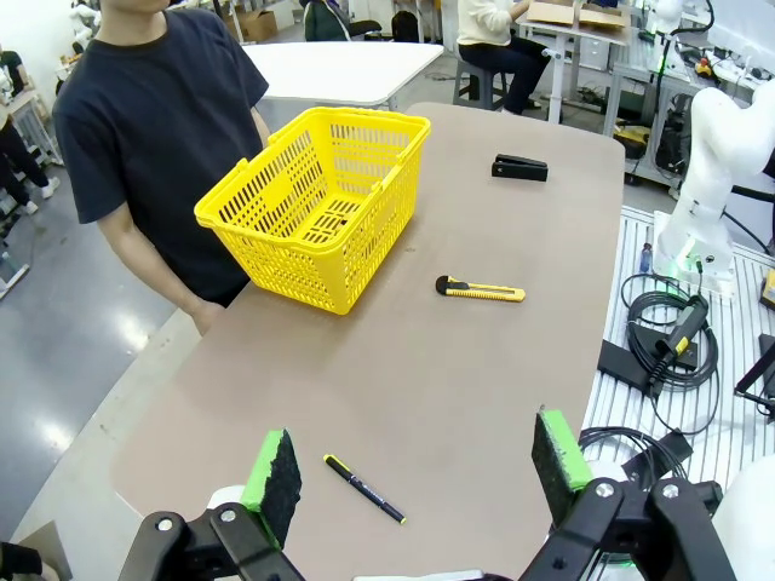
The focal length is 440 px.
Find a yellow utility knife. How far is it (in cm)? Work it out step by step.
Location: (451, 287)
Opposite edges: (436, 284), (525, 295)
Size in the image = √((525 - 436)² + (295 - 284)²) = 90 px
Physical size ≈ 14.5 cm
Depth = focal length · physical size / size in the image = 440 · 14.5 / 90 = 70.9 cm
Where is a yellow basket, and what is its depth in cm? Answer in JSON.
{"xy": [310, 214], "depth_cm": 84.5}
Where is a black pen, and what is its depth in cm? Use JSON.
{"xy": [332, 460], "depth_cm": 53.3}
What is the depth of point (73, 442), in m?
1.498
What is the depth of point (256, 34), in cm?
504.1
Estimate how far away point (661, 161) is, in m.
2.024
